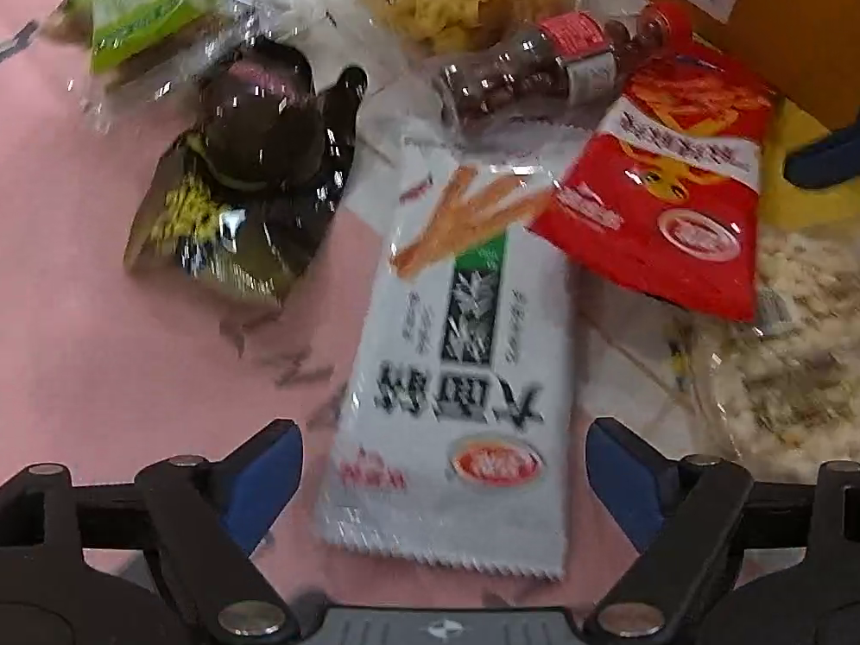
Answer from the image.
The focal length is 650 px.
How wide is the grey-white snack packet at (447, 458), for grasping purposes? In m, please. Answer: 0.057m
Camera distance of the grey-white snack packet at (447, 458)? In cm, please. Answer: 15.8cm
